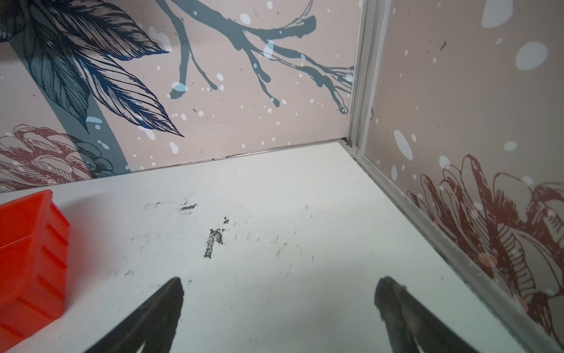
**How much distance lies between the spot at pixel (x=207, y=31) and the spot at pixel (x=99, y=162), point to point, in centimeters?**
roughly 37.4 centimeters

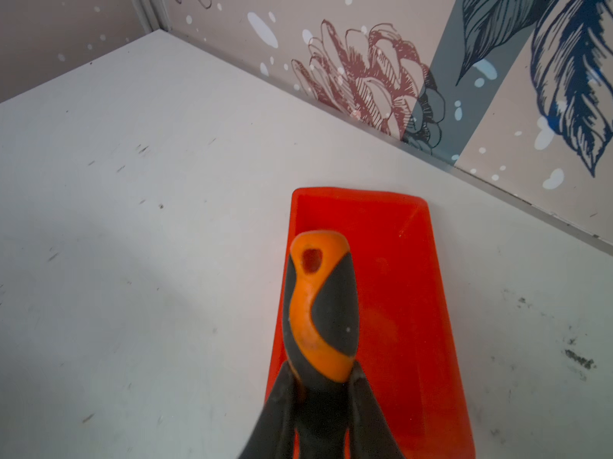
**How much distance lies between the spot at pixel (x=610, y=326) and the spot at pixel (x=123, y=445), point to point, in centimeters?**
roughly 45.7 centimeters

